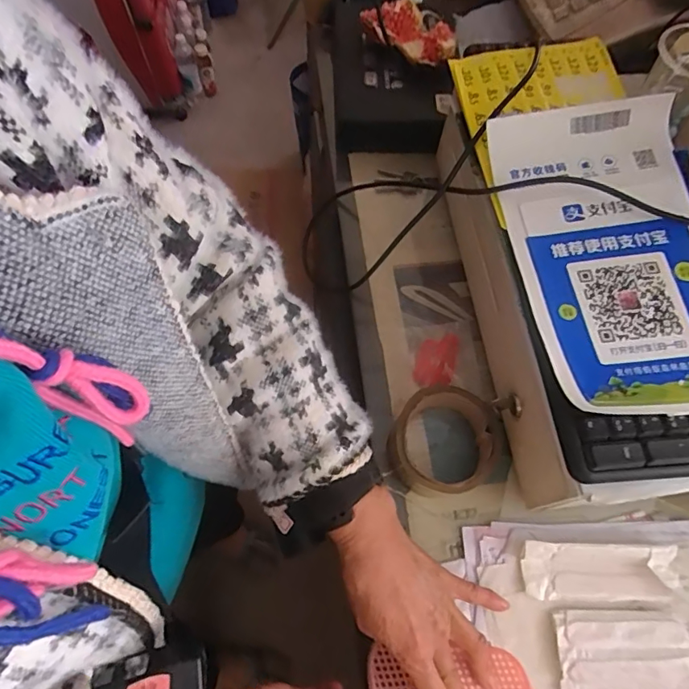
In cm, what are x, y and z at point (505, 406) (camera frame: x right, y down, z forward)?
(13.9, 5.4, 42.7)

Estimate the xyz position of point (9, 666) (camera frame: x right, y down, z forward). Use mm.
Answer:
(-136, 131, 200)

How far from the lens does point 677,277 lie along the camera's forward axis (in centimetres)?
37.6

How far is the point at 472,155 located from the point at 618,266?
0.162 m

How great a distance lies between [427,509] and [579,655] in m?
0.153

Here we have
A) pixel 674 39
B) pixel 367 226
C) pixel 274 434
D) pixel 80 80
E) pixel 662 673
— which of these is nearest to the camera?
pixel 80 80

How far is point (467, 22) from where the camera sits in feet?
2.167

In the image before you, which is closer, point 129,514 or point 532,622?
point 129,514

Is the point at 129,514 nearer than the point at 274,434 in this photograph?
Yes

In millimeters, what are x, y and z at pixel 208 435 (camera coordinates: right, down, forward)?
(-87, 58, 315)

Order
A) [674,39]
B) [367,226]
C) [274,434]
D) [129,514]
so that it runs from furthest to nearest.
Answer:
1. [367,226]
2. [674,39]
3. [274,434]
4. [129,514]

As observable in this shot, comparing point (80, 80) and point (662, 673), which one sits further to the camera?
point (662, 673)

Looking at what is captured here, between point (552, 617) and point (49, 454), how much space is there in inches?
15.22

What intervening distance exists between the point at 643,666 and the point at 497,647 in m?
0.107

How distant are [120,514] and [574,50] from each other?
0.562 meters

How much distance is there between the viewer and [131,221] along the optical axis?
22.0 centimetres

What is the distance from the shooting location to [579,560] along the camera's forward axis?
403 mm

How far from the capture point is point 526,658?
1.272 ft

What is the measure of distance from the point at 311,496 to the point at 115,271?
192 millimetres

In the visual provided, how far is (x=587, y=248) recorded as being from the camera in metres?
0.389

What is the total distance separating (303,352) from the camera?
337 millimetres

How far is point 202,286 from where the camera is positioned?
0.303 metres

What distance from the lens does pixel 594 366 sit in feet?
1.142
